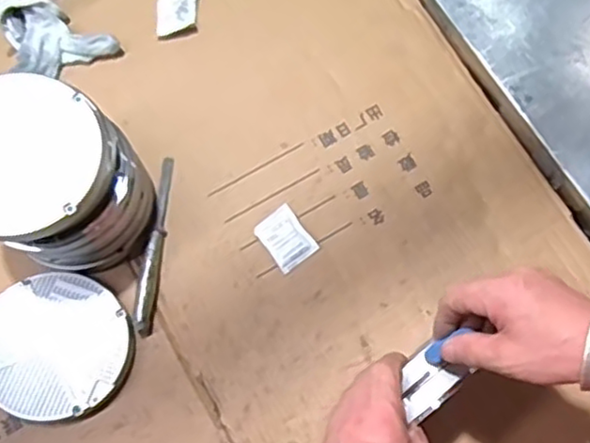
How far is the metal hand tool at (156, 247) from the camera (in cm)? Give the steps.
Edge pixels: (169, 157), (141, 336)
Physical span across the line of sight ≈ 18.0 cm
Span in pixels = sqrt((169 - 141)^2 + (336 - 157)^2) = 181 px
Focal length ≈ 660 px
Depth = focal length * physical span / span in pixels = 660 * 18.0 / 181 = 65.6 cm
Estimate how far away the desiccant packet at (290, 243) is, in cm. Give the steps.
Edge pixels: (268, 216), (302, 262)
Physical span across the line of sight ≈ 5.8 cm
Span in pixels = sqrt((302 - 268)^2 + (262 - 216)^2) = 57 px
Depth = focal length * physical span / span in pixels = 660 * 5.8 / 57 = 67.2 cm
